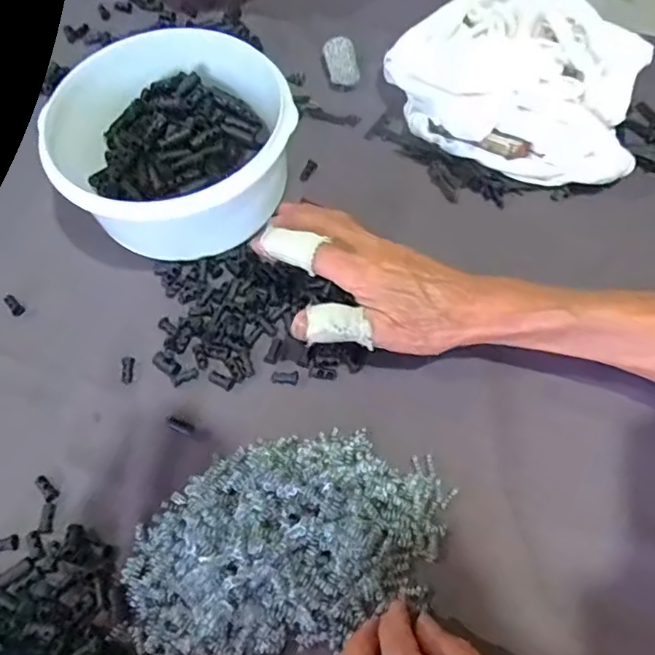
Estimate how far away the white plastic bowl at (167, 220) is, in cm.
39.8
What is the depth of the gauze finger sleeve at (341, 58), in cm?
47.1
